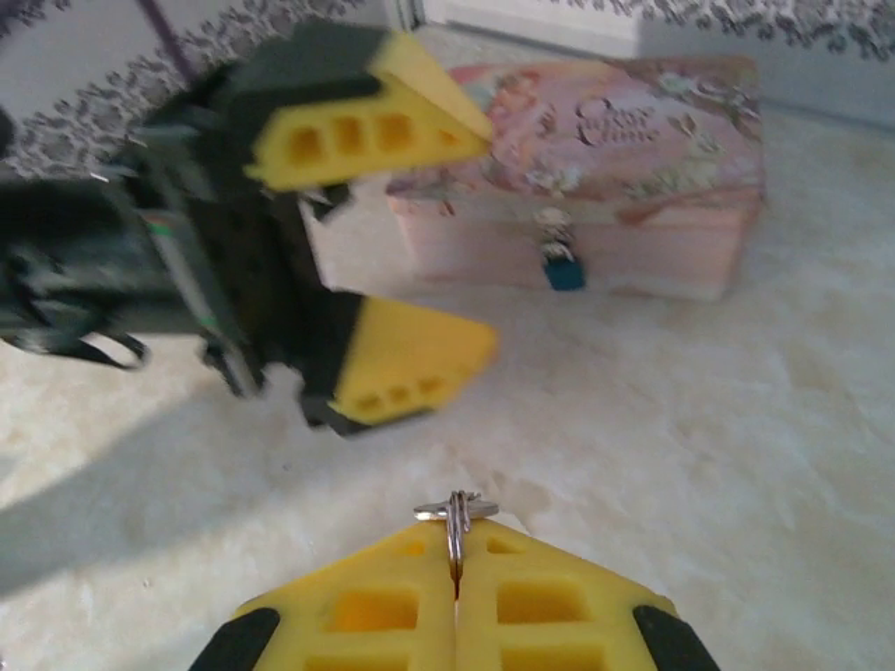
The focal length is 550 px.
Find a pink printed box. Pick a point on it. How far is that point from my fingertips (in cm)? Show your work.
Where the fingertips would meet: pixel (451, 549), depth ≈ 9.3 cm
Pink printed box: pixel (623, 174), depth ≈ 35.5 cm
Ahead = object depth − fingertip depth = 35.5 − 9.3 = 26.2 cm
Right of the fingertips ≈ 11.3 cm
Down from the fingertips ≈ -14.4 cm
Total distance = √(ahead² + right² + down²) = √(26.2² + 11.3² + (-14.4)²) = 32.0 cm
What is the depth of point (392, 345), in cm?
21.5
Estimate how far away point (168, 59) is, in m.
0.611
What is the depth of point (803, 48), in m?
0.485
